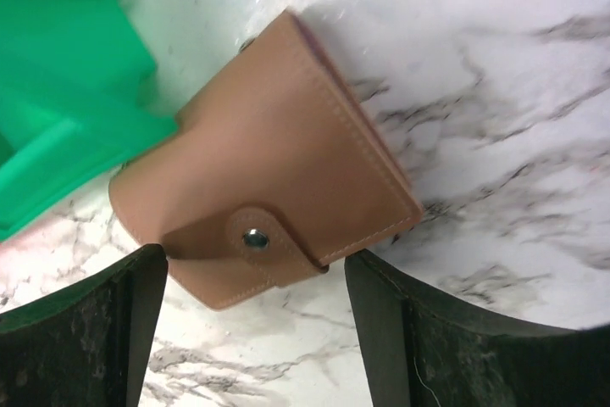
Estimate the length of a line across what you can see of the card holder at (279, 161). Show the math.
Actual size ≈ 7.3 cm
Opposite edges: (195, 96), (315, 274)
Size in the image = sqrt((315 - 195)^2 + (274 - 96)^2) = 215 px
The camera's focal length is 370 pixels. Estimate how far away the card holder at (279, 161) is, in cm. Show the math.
Distance from the camera = focal length * actual size / size in the image = 370 * 7.3 / 215 = 12.6 cm
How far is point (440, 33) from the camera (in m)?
0.105
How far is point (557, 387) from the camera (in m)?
0.044
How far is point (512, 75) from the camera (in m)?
0.104
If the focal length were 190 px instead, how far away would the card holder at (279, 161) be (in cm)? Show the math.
Distance from the camera = focal length * actual size / size in the image = 190 * 7.3 / 215 = 6.5 cm
